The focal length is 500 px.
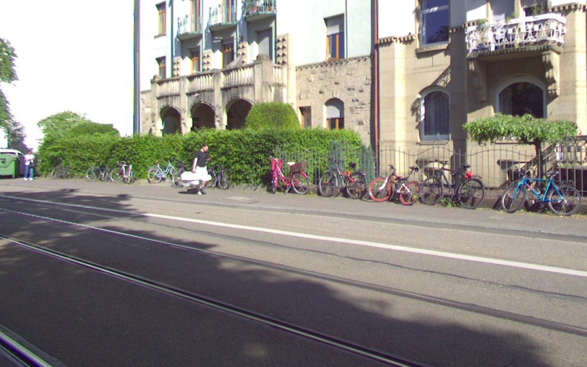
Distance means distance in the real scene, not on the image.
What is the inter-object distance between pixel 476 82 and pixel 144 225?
38.2 ft

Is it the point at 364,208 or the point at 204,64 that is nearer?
the point at 364,208

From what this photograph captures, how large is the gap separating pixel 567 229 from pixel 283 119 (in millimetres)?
11633

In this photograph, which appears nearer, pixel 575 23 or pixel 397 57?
pixel 575 23

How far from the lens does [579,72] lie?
1455 centimetres

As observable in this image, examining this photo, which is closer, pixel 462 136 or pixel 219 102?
pixel 462 136

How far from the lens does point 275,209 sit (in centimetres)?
1268

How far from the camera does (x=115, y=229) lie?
1013cm

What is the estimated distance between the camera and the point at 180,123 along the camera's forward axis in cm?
2745

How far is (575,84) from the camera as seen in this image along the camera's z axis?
14.6m

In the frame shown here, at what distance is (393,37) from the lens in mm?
19436

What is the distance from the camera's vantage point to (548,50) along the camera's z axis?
14.4 meters

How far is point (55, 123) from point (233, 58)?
70.2 feet

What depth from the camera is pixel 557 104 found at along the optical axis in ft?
49.4

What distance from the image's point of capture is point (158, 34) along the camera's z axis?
33.3 m

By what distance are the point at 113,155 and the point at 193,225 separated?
1524 cm

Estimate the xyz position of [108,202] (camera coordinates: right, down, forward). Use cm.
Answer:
(-573, 53, 1651)

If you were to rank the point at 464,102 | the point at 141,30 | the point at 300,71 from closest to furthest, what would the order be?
the point at 464,102 < the point at 300,71 < the point at 141,30

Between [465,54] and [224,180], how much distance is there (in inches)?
387

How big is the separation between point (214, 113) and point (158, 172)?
20.2 feet

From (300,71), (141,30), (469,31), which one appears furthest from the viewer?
(141,30)

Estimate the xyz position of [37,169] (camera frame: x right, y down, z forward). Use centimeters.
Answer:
(-1451, -86, 3059)

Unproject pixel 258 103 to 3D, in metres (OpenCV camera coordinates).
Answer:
(-1.55, -3.53, 22.83)
